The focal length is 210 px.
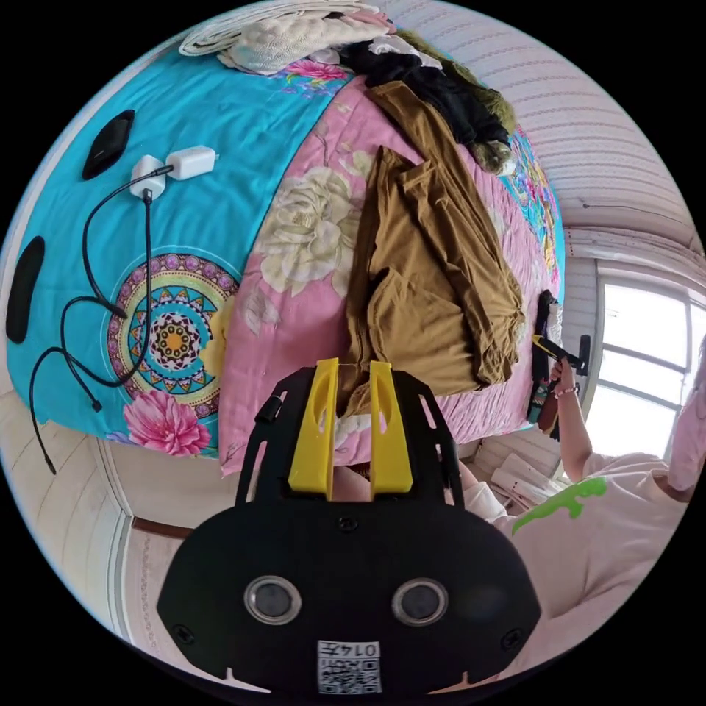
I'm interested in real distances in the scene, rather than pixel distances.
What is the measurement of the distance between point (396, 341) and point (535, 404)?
1.093 meters

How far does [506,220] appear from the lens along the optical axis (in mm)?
450

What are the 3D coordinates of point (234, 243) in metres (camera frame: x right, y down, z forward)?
(-0.134, -0.130, 0.186)

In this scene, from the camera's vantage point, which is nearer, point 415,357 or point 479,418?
point 415,357

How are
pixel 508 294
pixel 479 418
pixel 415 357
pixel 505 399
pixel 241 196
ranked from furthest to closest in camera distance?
1. pixel 505 399
2. pixel 479 418
3. pixel 508 294
4. pixel 415 357
5. pixel 241 196

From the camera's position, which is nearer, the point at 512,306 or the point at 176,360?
the point at 176,360

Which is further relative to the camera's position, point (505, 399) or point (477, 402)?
point (505, 399)

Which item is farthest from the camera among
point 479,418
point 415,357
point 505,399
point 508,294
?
point 505,399

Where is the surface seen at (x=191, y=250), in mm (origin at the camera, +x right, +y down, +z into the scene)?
(-179, -120, 164)

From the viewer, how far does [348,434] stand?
0.314 metres

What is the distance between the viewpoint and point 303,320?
0.765 feet

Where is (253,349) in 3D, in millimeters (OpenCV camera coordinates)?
(-112, -11, 212)

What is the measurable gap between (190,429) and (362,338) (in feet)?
0.843

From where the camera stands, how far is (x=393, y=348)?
0.991 feet

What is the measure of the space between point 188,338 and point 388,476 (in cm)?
23.8

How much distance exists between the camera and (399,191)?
261 mm

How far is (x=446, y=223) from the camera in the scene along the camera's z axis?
0.303 metres

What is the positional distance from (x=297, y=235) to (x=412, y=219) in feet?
0.638

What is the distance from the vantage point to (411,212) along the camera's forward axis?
0.281 meters

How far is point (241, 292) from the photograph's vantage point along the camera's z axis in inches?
7.72

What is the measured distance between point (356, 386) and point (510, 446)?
229.8 centimetres

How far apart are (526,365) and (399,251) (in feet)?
2.660

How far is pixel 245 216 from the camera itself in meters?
0.185
